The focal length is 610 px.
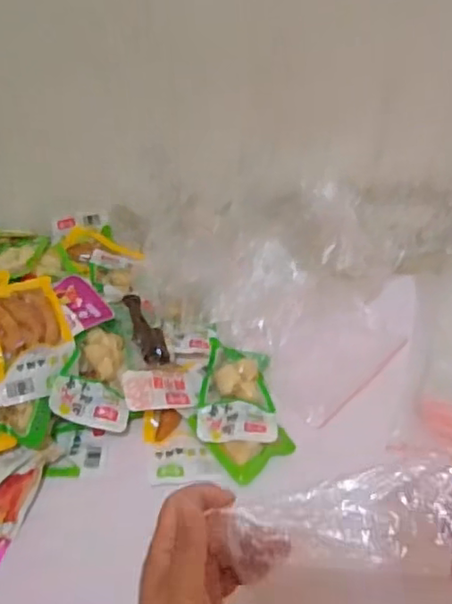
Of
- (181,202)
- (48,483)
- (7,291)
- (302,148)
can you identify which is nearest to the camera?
(48,483)

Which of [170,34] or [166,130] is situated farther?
[166,130]

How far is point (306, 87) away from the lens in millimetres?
666

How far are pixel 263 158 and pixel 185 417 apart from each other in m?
0.323

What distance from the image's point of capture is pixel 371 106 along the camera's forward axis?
67.6 cm

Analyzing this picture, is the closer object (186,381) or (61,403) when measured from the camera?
(61,403)

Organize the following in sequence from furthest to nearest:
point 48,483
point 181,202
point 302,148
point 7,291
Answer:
point 181,202, point 302,148, point 7,291, point 48,483

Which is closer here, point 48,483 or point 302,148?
point 48,483

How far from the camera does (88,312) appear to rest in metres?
0.652

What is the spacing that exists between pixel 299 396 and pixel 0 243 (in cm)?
40.8

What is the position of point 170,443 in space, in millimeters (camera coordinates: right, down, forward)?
(-56, 141, 620)

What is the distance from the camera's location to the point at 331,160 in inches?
28.16

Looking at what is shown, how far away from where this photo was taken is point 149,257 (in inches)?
28.80

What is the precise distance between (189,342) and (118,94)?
0.299 meters

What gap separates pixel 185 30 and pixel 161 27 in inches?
1.03

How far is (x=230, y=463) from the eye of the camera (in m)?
0.603

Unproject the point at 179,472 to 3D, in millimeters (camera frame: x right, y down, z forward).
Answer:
(-45, 162, 593)

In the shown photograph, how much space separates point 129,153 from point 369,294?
34.7cm

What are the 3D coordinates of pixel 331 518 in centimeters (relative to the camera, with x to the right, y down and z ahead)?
(6.0, 12.3, 36.2)

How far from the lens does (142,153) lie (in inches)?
29.57

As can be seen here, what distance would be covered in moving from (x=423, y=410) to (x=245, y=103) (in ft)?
1.264

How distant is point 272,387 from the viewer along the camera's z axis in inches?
26.03

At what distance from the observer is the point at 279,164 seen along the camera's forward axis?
739mm
